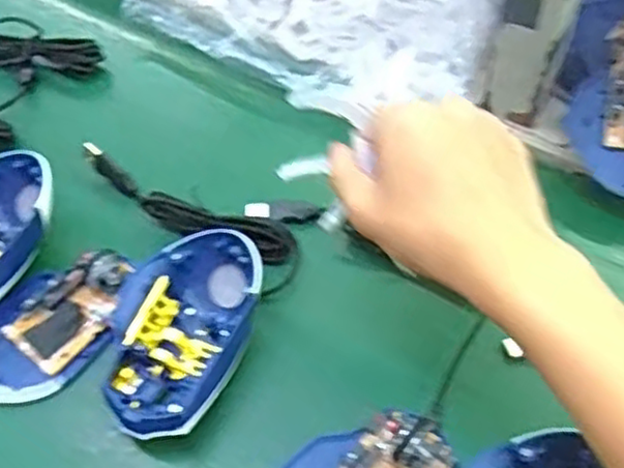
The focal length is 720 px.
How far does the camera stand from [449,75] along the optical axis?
0.496 m

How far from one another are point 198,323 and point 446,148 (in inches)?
7.17

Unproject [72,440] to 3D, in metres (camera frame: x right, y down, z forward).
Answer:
(-0.132, 0.114, 0.398)

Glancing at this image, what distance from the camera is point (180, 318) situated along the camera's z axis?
42.5 cm

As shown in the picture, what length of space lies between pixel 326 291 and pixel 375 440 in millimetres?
111

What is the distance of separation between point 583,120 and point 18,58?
420mm

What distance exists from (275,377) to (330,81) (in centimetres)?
21.2

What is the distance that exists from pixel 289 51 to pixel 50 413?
0.319 meters

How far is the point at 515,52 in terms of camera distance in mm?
461

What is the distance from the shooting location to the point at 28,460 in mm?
394

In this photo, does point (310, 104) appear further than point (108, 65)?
No

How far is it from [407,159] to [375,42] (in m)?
0.225

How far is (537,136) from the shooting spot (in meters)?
0.503

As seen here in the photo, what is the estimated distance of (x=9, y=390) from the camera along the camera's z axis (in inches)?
16.19

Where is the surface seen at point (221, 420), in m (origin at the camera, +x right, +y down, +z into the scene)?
(-0.051, 0.106, 0.410)

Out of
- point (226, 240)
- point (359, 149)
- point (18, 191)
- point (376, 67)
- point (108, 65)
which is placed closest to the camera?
point (359, 149)

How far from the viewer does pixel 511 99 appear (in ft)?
1.615

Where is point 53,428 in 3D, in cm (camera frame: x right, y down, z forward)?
(-14.5, 10.9, 40.3)

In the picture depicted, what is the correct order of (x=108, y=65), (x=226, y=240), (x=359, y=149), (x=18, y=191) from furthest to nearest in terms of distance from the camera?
(x=108, y=65)
(x=18, y=191)
(x=226, y=240)
(x=359, y=149)

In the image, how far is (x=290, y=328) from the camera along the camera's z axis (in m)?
0.456

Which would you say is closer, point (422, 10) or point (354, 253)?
point (354, 253)

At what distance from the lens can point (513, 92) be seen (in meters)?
0.484

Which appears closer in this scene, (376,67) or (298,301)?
(298,301)
